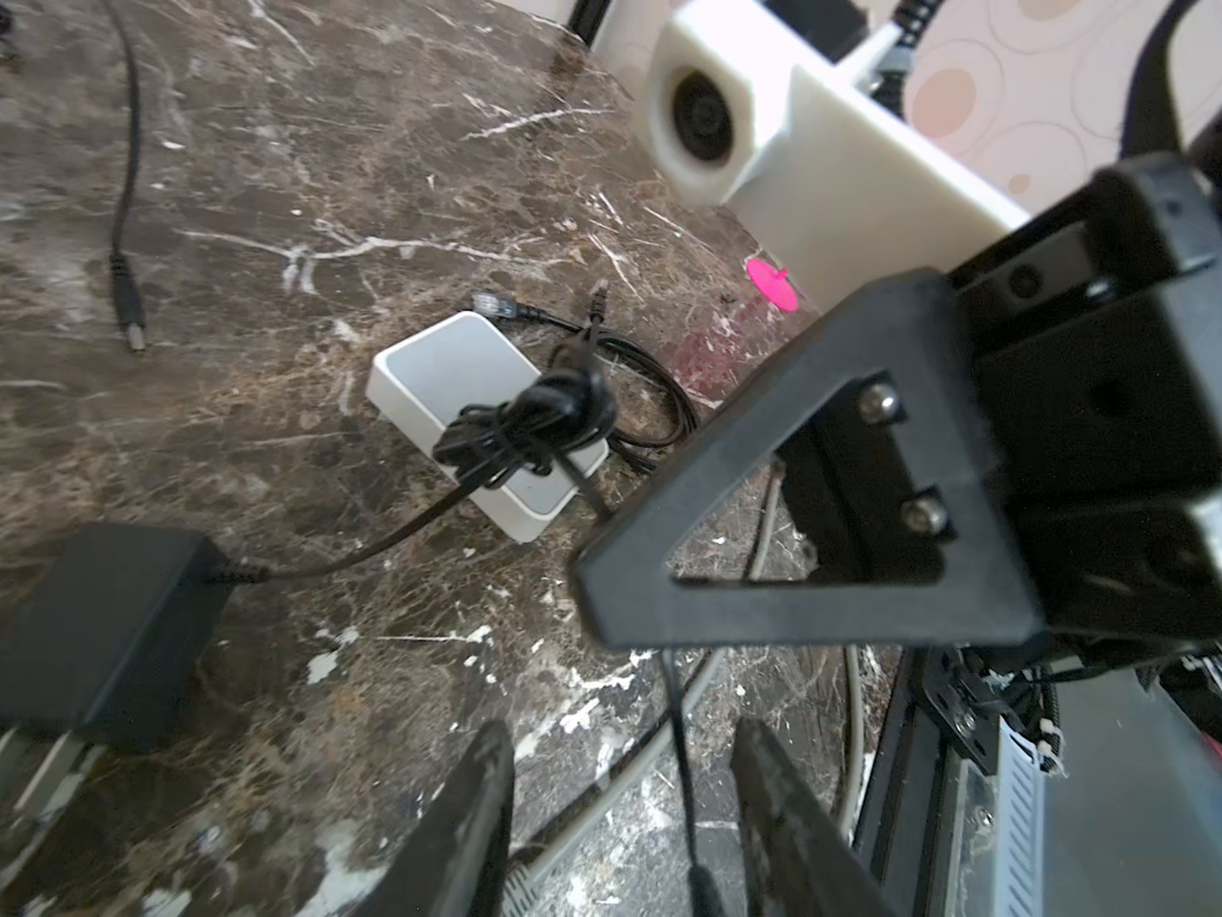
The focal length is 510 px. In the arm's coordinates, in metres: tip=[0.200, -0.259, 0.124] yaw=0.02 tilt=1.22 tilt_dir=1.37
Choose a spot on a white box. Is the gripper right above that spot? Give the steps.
White box: at (464, 366)
Where the gripper would land: (437, 828)
Gap right in the image ~ -0.032 m, ignoring height (the point only appears right of the landing spot because of the viewpoint)
Gap up in the image ~ 0.170 m
Image right, in the arm's axes = (cos(yaw), sin(yaw)) = (cos(0.02), sin(0.02)) = (1.000, 0.020)
Image up, in the arm's axes = (-sin(yaw), cos(yaw)) = (-0.020, 1.000)
Move = gap right * image right + gap up * image up = -0.032 * (1.000, 0.020) + 0.170 * (-0.020, 1.000) = (-0.035, 0.169) m
Target = tip + move = (0.200, -0.259) + (-0.035, 0.169) = (0.165, -0.090) m
Length of the move = sqrt((-0.035)**2 + 0.169**2) = 0.173 m
Lined up (within 0.02 m)? 0.173 >= 0.02, so no
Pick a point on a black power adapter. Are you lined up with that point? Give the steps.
Black power adapter: at (93, 634)
Where the gripper would land: (437, 828)
Gap right in the image ~ -0.102 m
Gap up in the image ~ 0.031 m
Image right, in the arm's axes = (cos(yaw), sin(yaw)) = (cos(0.02), sin(0.02)) = (1.000, 0.020)
Image up, in the arm's axes = (-sin(yaw), cos(yaw)) = (-0.020, 1.000)
Move = gap right * image right + gap up * image up = -0.102 * (1.000, 0.020) + 0.031 * (-0.020, 1.000) = (-0.103, 0.029) m
Target = tip + move = (0.200, -0.259) + (-0.103, 0.029) = (0.097, -0.230) m
Length of the move = sqrt((-0.103)**2 + 0.029**2) = 0.107 m
Lined up (within 0.02 m)? 0.107 >= 0.02, so no
